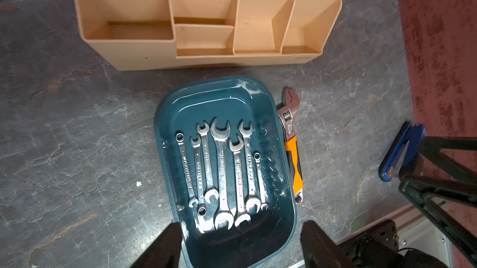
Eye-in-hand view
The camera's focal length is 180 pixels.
What's the left-right separation from the fingertips to the small wrench at (253, 201) (millimeters)? Return JSON. Positive means right.
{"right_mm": 19}

fingers to the slim silver open-end wrench at (179, 137) how far
Answer in millimeters. Return JSON.
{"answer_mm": 211}

I need the approach-axis distance from the fingertips to the small wrench at (253, 201). Answer in millimeters. Return JSON.
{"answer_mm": 161}

